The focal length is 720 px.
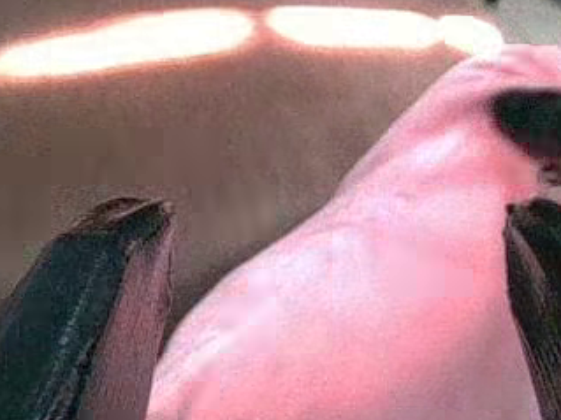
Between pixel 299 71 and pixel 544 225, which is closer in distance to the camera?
pixel 544 225

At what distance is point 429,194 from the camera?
0.355m

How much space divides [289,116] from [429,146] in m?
0.119

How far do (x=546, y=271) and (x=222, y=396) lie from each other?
0.795 ft

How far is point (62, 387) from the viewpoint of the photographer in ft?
0.210

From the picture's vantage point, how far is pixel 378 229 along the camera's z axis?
35.0 centimetres

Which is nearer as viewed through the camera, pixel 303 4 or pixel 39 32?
pixel 39 32

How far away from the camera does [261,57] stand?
484 millimetres

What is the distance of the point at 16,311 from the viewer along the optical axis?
7.2 centimetres

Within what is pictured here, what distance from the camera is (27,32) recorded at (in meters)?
0.460

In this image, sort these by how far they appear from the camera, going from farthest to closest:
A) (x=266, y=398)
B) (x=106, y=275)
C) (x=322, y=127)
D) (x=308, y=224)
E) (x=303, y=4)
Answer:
(x=303, y=4) → (x=322, y=127) → (x=308, y=224) → (x=266, y=398) → (x=106, y=275)

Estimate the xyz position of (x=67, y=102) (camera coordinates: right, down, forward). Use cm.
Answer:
(-12.7, -6.4, 42.5)

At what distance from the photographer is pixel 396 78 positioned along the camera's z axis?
51.2 centimetres

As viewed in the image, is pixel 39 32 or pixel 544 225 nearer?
pixel 544 225

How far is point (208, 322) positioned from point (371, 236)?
0.288ft

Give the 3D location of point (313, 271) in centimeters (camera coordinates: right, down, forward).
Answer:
(1.6, 2.9, 34.1)

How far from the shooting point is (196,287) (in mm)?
406

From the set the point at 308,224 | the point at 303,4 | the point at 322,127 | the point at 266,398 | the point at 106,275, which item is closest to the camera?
the point at 106,275

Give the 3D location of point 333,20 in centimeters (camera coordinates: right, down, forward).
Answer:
(4.0, -14.4, 53.5)

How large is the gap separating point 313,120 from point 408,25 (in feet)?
0.516

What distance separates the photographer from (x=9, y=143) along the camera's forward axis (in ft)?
1.320

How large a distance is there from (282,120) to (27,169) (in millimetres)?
157
